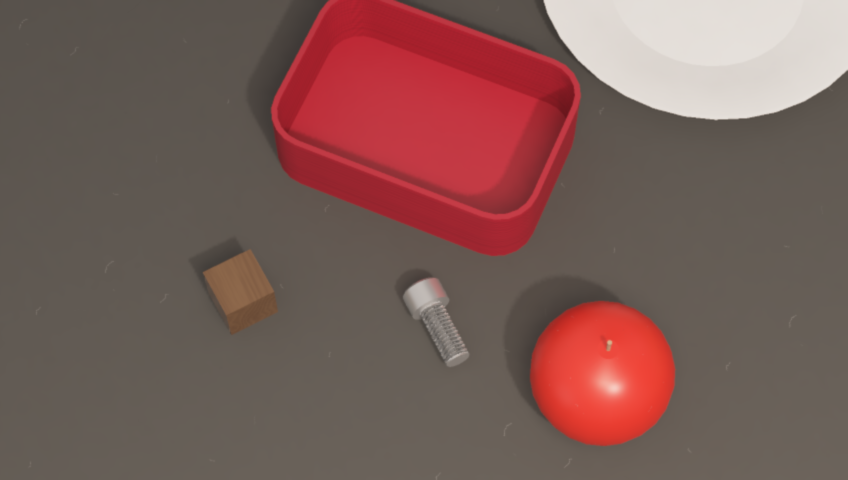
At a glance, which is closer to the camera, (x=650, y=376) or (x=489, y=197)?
(x=650, y=376)

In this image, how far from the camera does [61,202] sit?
1.163 metres

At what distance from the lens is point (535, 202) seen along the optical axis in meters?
1.108

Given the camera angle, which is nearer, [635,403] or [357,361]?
[635,403]

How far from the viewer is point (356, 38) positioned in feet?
3.966

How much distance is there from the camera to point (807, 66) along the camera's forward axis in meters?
1.187

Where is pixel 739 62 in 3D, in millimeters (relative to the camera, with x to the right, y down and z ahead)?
(206, -116, 1199)

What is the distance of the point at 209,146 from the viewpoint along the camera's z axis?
1.179m

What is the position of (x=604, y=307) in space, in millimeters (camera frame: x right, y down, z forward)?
(104, 39, 1058)

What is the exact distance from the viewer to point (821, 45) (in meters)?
1.195

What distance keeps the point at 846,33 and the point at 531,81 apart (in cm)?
21.0

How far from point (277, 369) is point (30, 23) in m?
0.299

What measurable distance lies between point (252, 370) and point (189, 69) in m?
0.216

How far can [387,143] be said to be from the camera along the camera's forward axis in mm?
1176

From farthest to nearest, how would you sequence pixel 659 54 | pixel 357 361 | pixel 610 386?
pixel 659 54 → pixel 357 361 → pixel 610 386

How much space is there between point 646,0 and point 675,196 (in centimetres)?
14.3

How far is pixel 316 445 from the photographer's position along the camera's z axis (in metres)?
1.095
